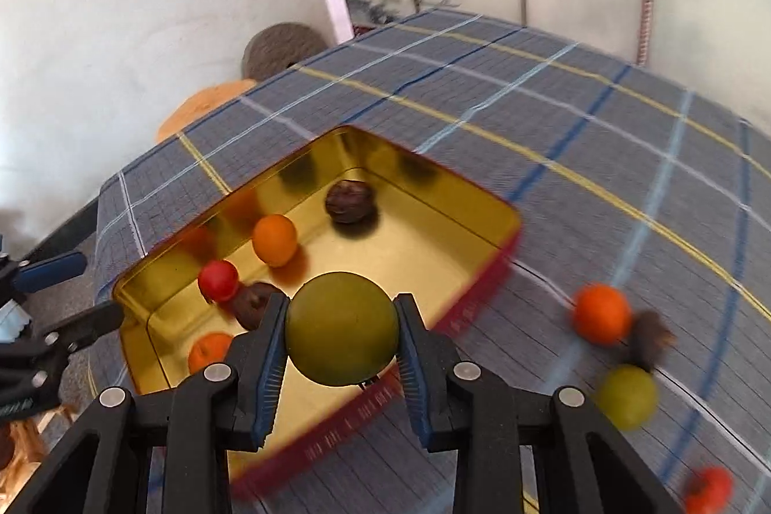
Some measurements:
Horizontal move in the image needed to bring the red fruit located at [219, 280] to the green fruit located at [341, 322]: right.
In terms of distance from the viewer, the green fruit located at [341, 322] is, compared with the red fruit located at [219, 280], closer.
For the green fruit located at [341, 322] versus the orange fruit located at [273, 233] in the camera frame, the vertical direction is down.
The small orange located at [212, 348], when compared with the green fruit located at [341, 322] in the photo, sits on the left.
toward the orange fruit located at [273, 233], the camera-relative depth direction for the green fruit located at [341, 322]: farther
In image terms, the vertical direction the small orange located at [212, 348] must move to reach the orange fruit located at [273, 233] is up.
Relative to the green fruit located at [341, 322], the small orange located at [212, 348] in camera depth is farther.
